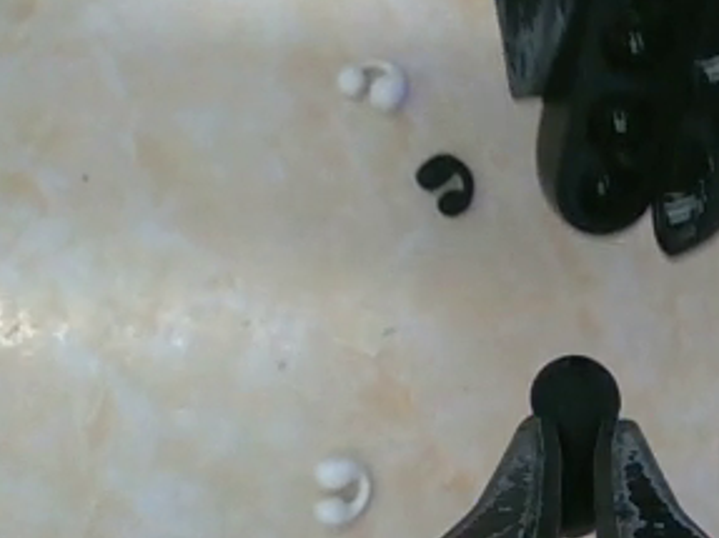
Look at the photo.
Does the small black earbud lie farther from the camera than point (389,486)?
nope
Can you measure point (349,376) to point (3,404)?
approx. 13.1 centimetres
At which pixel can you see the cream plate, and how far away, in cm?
not in frame
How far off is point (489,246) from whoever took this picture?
approx. 47.0 centimetres
